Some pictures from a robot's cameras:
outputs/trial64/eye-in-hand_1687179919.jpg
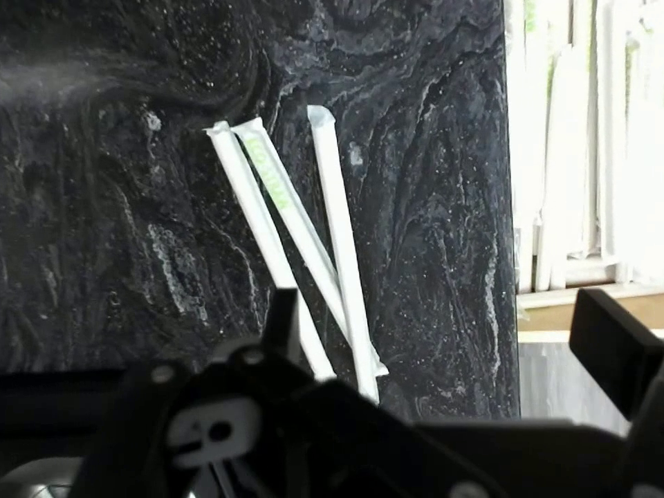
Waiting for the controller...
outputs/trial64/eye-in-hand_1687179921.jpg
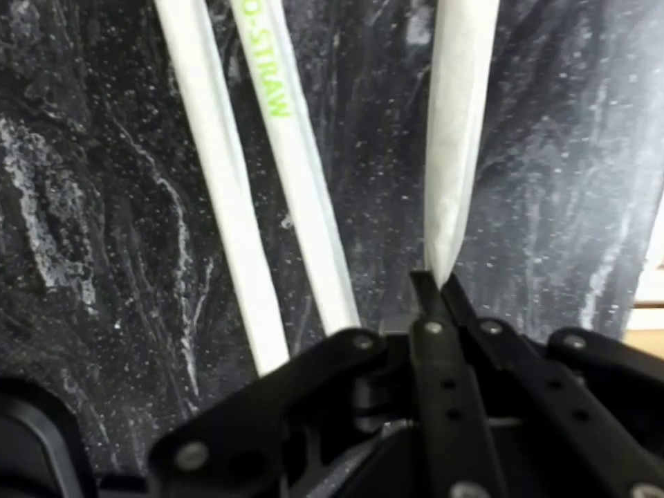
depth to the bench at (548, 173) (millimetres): 210
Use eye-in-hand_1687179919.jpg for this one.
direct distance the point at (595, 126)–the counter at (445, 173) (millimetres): 176
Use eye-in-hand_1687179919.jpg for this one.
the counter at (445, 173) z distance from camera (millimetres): 354
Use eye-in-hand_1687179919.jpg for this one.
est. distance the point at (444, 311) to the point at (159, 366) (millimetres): 319
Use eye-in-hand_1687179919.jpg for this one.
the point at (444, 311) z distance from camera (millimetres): 400
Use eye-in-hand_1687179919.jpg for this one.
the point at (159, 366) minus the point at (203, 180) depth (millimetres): -296
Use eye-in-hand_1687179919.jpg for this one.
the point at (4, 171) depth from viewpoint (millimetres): 446
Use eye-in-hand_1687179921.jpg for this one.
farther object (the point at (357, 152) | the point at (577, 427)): point at (357, 152)
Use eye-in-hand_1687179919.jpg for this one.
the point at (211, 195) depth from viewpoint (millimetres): 407
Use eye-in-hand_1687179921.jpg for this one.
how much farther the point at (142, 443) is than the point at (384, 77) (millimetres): 105
